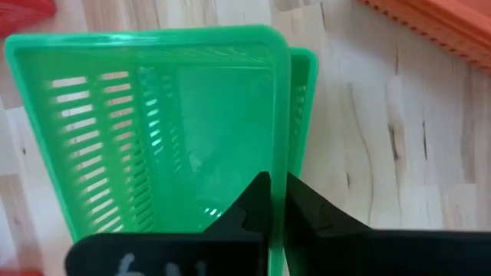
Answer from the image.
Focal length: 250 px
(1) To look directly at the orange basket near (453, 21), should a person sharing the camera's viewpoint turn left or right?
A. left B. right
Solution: B. right
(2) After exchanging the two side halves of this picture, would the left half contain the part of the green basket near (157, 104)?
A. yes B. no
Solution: B. no
